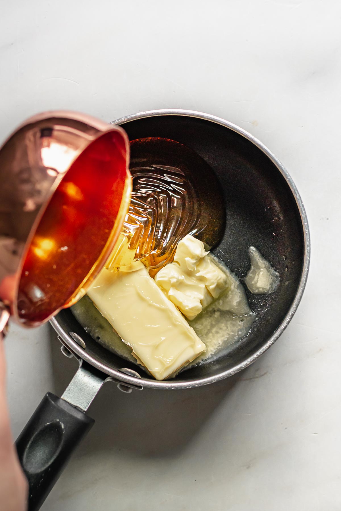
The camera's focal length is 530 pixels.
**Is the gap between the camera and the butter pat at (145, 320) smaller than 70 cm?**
yes

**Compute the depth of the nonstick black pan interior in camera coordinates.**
around 37.2 cm

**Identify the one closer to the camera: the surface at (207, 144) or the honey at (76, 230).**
the honey at (76, 230)

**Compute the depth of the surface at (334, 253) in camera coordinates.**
around 36.7 cm

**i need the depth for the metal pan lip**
around 31.5 cm

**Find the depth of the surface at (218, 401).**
around 36.0 cm

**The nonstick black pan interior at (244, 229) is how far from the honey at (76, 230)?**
around 13.4 cm

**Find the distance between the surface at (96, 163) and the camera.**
around 28.2 cm

